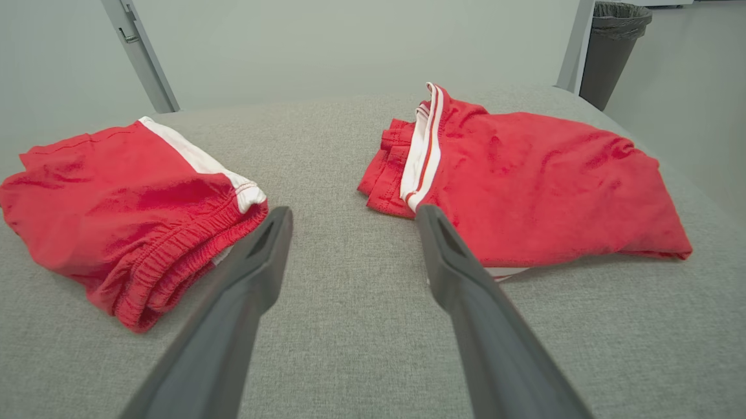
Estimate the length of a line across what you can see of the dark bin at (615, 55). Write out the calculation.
Real size ~ 30.0 cm
Edge pixels: (607, 102), (624, 4)
Size in pixels = sqrt((624 - 607)**2 + (102 - 4)**2) = 99 px
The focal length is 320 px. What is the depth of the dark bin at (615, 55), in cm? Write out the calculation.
Depth = focal length * real size / size in pixels = 320 * 30.0 / 99 = 97.0 cm
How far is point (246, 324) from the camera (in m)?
0.07
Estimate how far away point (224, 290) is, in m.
0.07
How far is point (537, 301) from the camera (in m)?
0.19
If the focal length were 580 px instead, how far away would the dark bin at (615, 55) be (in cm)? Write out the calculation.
Depth = focal length * real size / size in pixels = 580 * 30.0 / 99 = 175.8 cm
